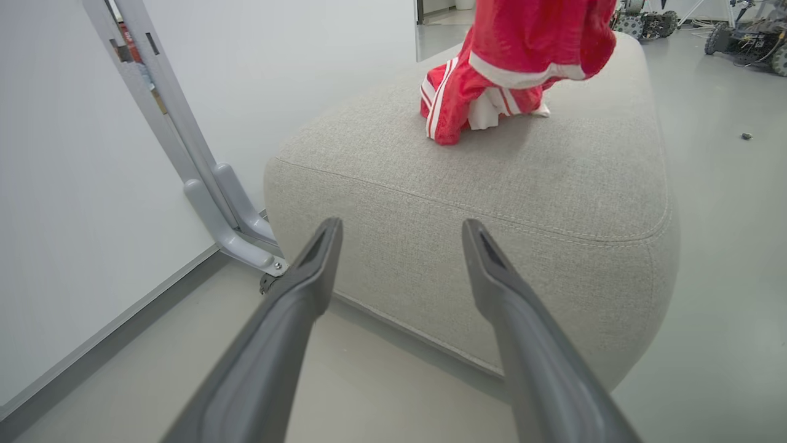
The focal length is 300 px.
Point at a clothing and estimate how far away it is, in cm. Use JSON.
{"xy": [492, 79], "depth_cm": 27.4}
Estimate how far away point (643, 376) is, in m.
0.46
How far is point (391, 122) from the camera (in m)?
0.43
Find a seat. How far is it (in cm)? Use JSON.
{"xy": [492, 184], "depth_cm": 31.2}
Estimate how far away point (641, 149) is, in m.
0.34
